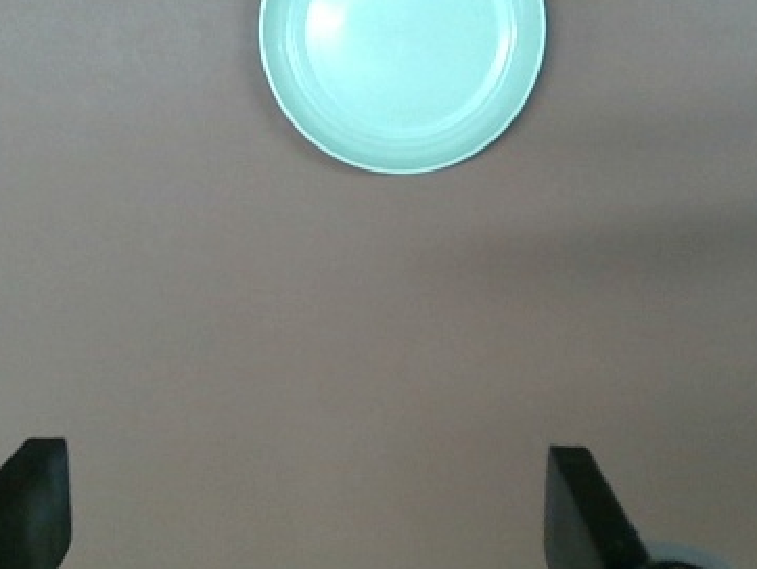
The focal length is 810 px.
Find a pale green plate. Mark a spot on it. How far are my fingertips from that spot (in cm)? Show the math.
Where the fingertips would meet: pixel (309, 487), depth ≈ 16.4 cm
Pale green plate: pixel (402, 9), depth ≈ 58.2 cm
Ahead = object depth - fingertip depth = 58.2 - 16.4 = 41.8 cm
Right of the fingertips ≈ 4.1 cm
Down from the fingertips ≈ -18.5 cm
Straight-line distance = √(ahead² + right² + down²) = √(41.8² + 4.1² + (-18.5)²) = 45.9 cm
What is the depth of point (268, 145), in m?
0.604
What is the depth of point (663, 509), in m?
0.640
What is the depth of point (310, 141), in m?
0.576
